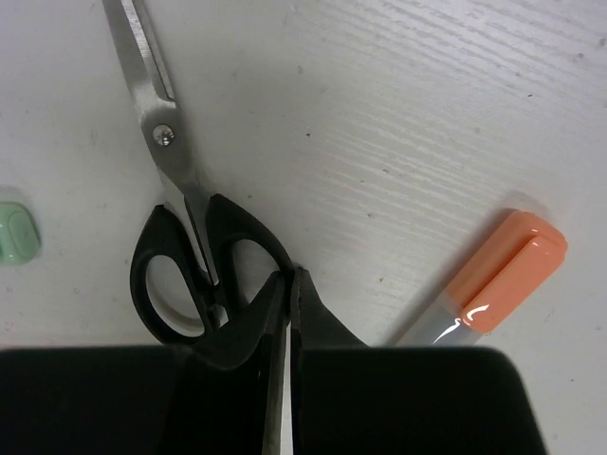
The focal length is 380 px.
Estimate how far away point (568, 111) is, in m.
0.12
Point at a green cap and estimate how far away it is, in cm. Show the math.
Position in the image: (20, 241)
Opposite edges: (20, 205), (20, 263)
Span in pixels = 263 - 205 = 58 px
True span ~ 2.2 cm
Distance from the camera = focal length * true span / span in pixels = 380 * 2.2 / 58 = 14.4 cm
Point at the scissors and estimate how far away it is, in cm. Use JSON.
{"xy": [220, 223], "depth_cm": 13.7}
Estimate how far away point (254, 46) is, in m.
0.12
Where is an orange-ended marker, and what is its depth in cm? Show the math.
Position in the image: (525, 248)
Opposite edges: (460, 271), (508, 314)
Span in pixels = sqrt((508 - 460)**2 + (314 - 271)**2) = 64 px
True span ~ 2.3 cm
Distance from the camera = focal length * true span / span in pixels = 380 * 2.3 / 64 = 13.7 cm
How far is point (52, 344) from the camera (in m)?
0.17
